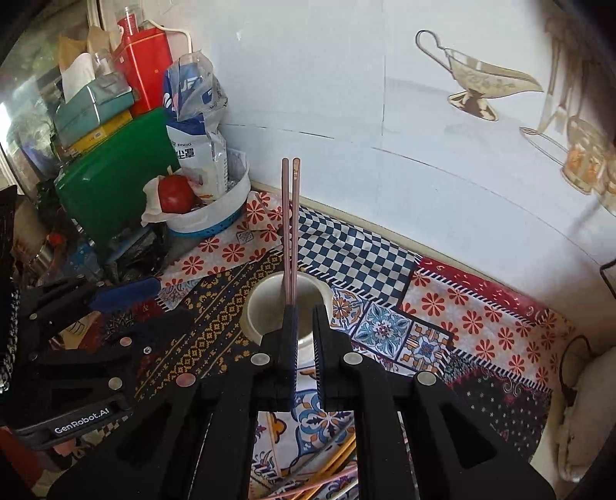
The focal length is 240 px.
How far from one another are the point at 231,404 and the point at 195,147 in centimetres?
32.9

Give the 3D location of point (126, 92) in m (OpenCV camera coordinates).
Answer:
(-0.352, -0.326, 0.297)

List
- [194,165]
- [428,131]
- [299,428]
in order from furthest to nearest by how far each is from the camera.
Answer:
[194,165] > [299,428] > [428,131]

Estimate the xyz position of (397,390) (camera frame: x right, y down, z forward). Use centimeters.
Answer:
(3.1, 4.5, 6.4)

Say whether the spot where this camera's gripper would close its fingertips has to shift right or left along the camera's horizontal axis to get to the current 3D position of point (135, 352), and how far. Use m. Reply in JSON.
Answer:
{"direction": "left", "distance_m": 0.085}

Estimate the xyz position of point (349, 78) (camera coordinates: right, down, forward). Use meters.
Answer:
(0.055, -0.199, 0.211)

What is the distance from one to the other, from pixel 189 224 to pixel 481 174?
397 mm

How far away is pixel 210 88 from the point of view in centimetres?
26.0

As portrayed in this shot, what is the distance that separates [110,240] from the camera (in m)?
0.373

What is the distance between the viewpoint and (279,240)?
0.404m

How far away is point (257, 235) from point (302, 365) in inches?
9.16

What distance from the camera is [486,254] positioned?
0.254m

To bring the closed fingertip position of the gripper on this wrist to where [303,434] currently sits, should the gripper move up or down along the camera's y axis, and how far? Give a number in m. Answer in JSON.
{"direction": "down", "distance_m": 0.176}

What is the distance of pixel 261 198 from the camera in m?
0.440

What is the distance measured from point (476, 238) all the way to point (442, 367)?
0.175 meters

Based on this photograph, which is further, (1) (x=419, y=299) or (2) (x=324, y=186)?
(2) (x=324, y=186)

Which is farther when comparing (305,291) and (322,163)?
(322,163)

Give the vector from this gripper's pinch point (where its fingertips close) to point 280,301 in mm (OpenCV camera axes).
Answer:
(-24, 17, 132)

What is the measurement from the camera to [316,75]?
23.0 centimetres

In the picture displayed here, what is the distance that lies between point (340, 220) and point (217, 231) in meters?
0.221

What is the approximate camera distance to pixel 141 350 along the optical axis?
0.096 metres

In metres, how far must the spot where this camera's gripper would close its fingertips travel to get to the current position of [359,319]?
0.201

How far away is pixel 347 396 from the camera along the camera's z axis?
6.5 cm

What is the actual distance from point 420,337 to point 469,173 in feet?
0.709

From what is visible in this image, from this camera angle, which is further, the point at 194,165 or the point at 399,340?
the point at 194,165

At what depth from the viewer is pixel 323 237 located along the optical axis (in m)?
0.399

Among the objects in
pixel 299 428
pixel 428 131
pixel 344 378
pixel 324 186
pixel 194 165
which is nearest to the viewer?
pixel 344 378
